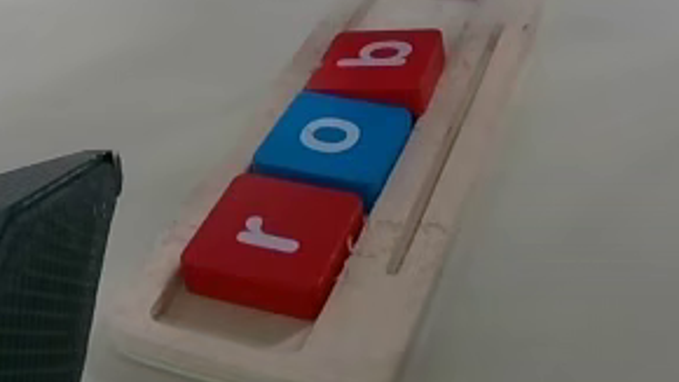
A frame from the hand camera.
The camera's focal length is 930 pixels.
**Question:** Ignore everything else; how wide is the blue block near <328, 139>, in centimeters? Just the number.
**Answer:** 3.2

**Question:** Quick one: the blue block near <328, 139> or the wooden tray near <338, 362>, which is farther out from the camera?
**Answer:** blue block

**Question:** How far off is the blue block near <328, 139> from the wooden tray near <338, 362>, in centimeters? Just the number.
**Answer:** 6.4

